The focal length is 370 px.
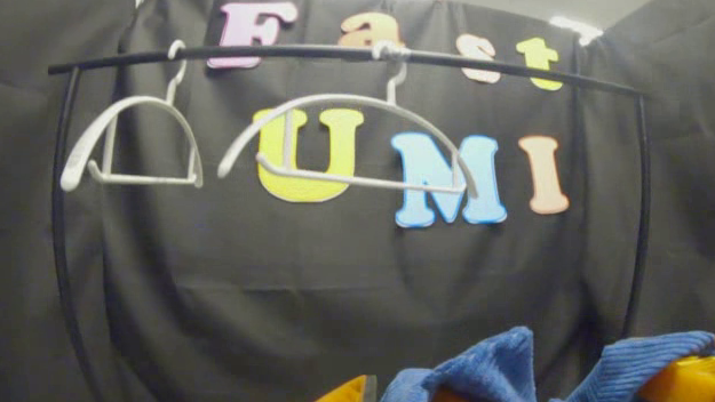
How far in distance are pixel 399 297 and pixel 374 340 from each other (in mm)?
151

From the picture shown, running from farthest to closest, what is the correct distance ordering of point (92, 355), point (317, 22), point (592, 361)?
point (317, 22) > point (592, 361) > point (92, 355)

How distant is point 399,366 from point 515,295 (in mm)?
393

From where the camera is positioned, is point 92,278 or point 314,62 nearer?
point 92,278

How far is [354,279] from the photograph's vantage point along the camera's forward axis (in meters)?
0.932

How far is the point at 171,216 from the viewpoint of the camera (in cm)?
93.4

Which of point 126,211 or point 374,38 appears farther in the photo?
point 374,38

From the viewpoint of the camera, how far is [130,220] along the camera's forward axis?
3.023 feet

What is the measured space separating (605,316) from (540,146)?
64.6 centimetres

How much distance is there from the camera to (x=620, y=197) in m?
0.943

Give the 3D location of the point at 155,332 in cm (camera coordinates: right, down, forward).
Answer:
(-58.4, 43.4, 87.3)

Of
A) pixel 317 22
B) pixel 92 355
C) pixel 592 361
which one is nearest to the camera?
pixel 92 355

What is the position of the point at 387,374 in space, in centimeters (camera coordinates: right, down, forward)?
(7.4, 53.9, 89.5)

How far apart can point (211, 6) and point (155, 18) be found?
22.9 centimetres

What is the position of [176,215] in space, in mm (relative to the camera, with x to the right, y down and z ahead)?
(-506, 50, 935)

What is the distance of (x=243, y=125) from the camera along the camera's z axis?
1016mm

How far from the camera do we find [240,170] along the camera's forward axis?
0.967 m

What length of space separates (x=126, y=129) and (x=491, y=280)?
121.5 cm

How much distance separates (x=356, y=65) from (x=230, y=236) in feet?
2.288

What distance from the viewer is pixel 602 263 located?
2.980 feet

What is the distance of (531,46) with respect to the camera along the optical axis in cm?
109.3

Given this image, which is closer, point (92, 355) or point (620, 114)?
point (92, 355)

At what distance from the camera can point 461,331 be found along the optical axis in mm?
917
